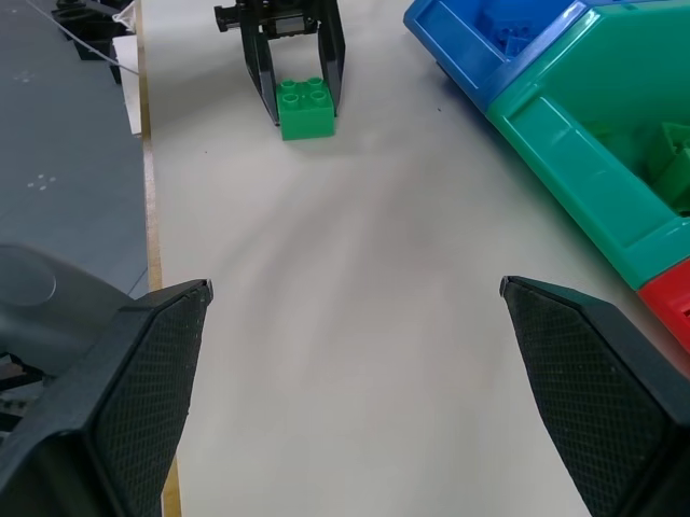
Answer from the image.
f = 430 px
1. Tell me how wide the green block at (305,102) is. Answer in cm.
I'd put it at 3.2cm.
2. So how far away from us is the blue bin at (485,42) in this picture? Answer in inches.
9.5in.
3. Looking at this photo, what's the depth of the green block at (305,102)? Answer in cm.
The green block at (305,102) sits about 24.3cm away.
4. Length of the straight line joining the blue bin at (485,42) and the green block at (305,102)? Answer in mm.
Roughly 109mm.
